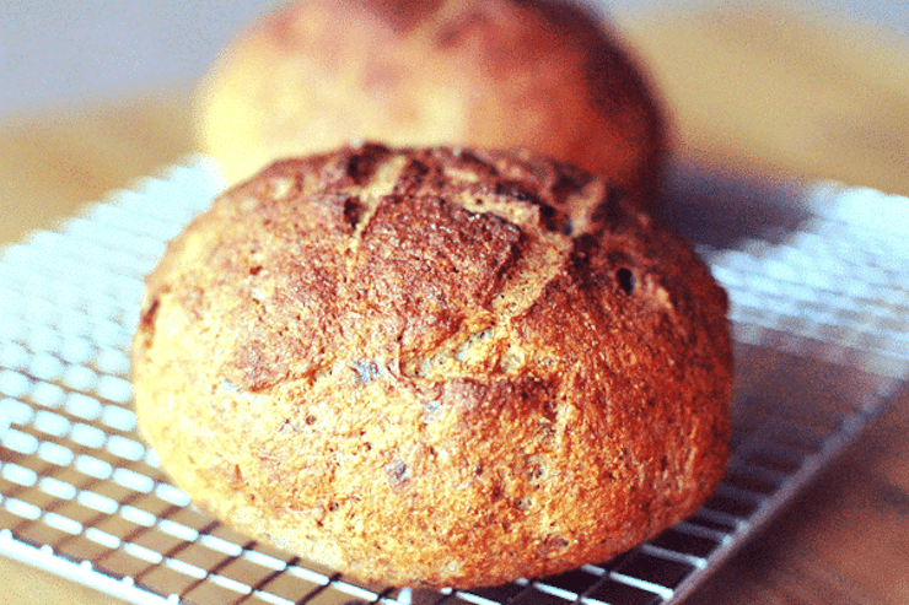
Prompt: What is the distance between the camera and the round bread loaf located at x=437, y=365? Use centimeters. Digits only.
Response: 46.2

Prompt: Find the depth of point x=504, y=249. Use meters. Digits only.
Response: 0.478

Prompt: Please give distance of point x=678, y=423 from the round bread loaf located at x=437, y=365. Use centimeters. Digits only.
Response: 7.7

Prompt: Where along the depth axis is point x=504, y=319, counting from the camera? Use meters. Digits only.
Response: 0.467

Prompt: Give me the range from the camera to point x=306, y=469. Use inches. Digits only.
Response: 18.2

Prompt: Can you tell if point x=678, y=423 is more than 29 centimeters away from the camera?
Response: yes

